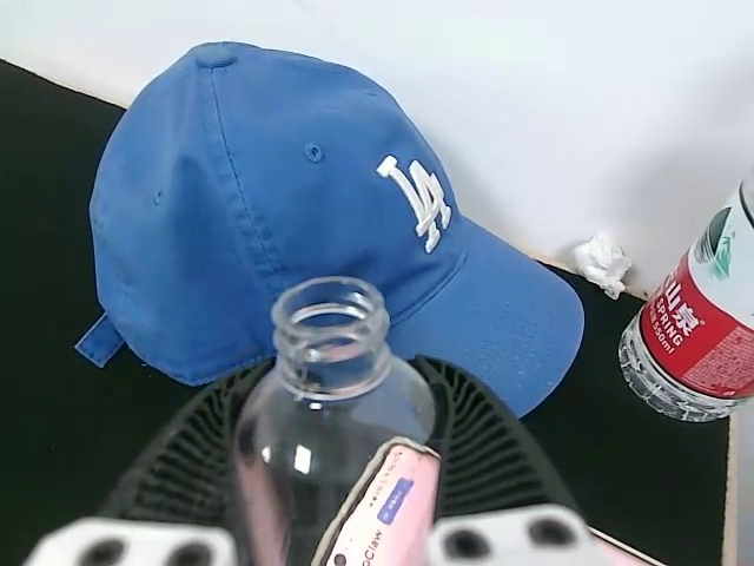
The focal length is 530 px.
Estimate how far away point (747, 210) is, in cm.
17.0
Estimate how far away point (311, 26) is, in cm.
29.8
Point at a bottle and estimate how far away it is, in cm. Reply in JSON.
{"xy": [333, 427], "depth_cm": 10.3}
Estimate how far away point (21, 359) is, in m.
0.258
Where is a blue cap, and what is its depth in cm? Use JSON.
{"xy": [260, 171], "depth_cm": 20.4}
